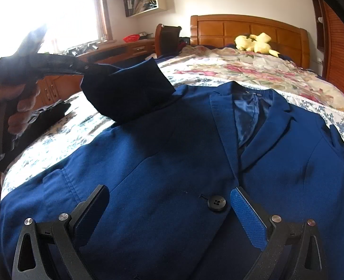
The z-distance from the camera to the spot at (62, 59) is 113 mm.
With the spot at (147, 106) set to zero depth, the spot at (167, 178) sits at -133 mm.
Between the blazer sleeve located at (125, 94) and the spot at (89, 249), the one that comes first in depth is the spot at (89, 249).
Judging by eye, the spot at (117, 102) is 252 mm from the camera.
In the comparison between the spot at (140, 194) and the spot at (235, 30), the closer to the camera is the spot at (140, 194).
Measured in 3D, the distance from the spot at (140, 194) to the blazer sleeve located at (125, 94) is 187 mm.
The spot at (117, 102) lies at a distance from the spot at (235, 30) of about 1695 mm.
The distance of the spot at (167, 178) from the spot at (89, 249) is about 115 mm.
